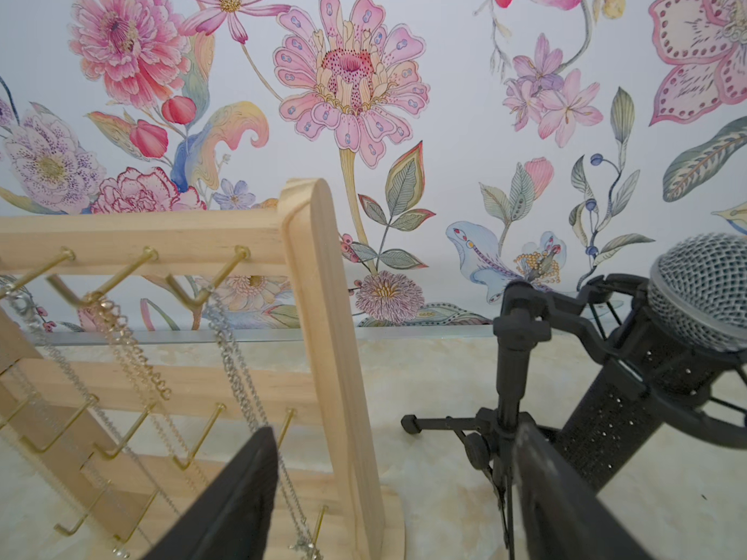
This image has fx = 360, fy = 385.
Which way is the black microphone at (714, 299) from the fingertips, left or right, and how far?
right 15 cm
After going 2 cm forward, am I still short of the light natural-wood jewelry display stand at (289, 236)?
yes
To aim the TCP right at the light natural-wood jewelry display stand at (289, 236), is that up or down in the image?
up
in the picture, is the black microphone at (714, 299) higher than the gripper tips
yes
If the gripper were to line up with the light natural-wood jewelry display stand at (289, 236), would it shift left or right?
left
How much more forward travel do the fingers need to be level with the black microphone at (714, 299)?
8 cm
